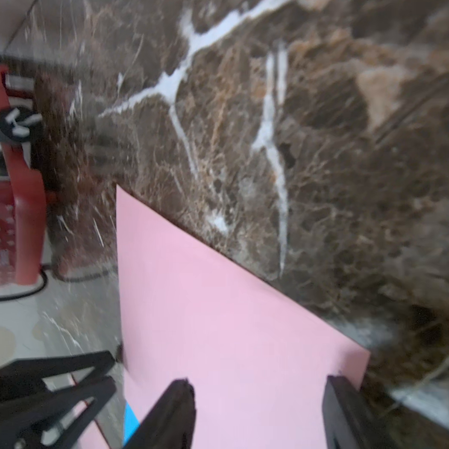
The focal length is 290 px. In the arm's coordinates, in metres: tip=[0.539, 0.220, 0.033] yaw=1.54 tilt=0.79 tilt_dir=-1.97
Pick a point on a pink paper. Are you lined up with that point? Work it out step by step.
Pink paper: pixel (211, 328)
Spot straight below the gripper: (295, 365)
Offset right in the image: about -0.052 m
Offset up in the image: about -0.007 m (as if seen from straight overhead; perspective puts the point's pixel above the landing spot)
Image right, in the arm's axes = (cos(yaw), sin(yaw)) = (cos(1.54), sin(1.54)) = (0.031, 1.000)
Image up, in the arm's axes = (-sin(yaw), cos(yaw)) = (-1.000, 0.031)
Move = offset right * image right + offset up * image up = -0.052 * (0.031, 1.000) + (-0.007) * (-1.000, 0.031) = (0.005, -0.052) m
Goal = tip + move = (0.539, 0.220) + (0.005, -0.052) = (0.544, 0.168) m
Distance to move = sqrt(0.005^2 + (-0.052)^2) = 0.052 m
Lined up (within 0.02 m)? 0.052 >= 0.02, so no
